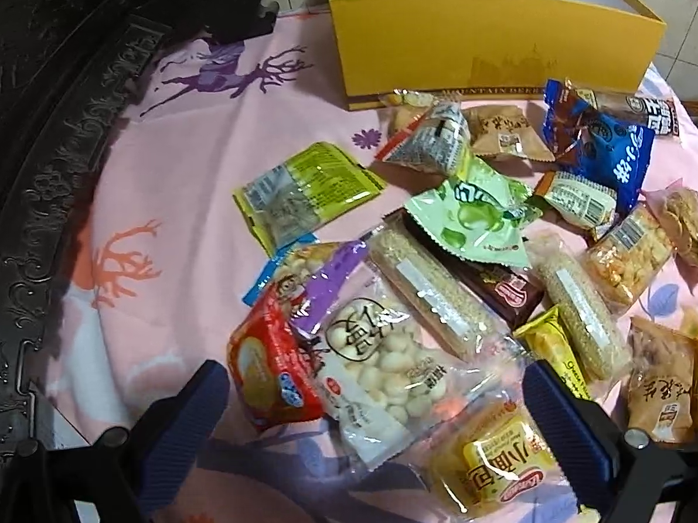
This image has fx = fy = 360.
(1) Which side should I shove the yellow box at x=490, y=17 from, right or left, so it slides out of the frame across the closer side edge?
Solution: left
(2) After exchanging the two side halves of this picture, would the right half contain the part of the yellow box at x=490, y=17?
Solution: no
